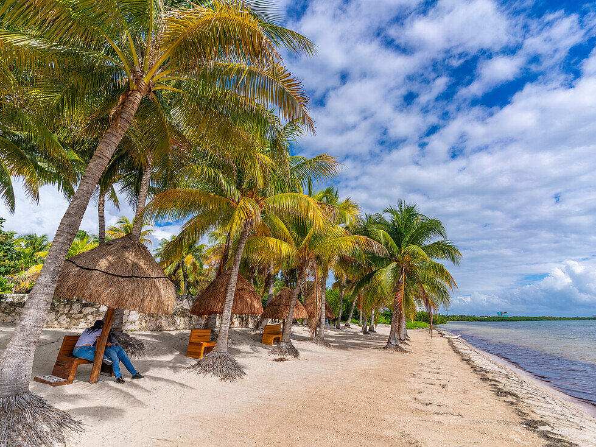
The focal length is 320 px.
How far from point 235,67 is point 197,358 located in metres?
8.15

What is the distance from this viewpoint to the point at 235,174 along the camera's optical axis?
952 centimetres

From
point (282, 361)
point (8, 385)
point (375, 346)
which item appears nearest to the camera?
point (8, 385)

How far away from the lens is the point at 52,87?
22.0 feet

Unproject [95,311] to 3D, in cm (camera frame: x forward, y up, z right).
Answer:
(1103, -297, -679)

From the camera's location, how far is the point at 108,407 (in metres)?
4.93

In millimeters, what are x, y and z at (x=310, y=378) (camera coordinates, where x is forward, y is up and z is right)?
(8524, -4142, 339)

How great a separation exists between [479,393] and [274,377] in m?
5.22

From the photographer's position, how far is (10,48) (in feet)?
16.1

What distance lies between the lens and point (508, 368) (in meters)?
13.8

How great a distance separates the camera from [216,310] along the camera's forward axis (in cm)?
1082

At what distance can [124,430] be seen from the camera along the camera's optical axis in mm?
4258

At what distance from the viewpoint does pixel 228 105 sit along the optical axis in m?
6.46

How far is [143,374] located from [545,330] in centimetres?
7733

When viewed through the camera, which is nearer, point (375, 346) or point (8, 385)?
point (8, 385)

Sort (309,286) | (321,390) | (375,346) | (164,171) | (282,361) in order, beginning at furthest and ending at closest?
(309,286), (375,346), (282,361), (164,171), (321,390)

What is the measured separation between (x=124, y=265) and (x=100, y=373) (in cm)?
205

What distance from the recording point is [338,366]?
1063 centimetres

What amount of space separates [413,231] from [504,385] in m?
8.39

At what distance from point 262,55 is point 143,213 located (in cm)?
528

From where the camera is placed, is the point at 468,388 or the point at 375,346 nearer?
the point at 468,388

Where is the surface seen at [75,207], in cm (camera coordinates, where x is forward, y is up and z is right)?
(469, 23, -318)
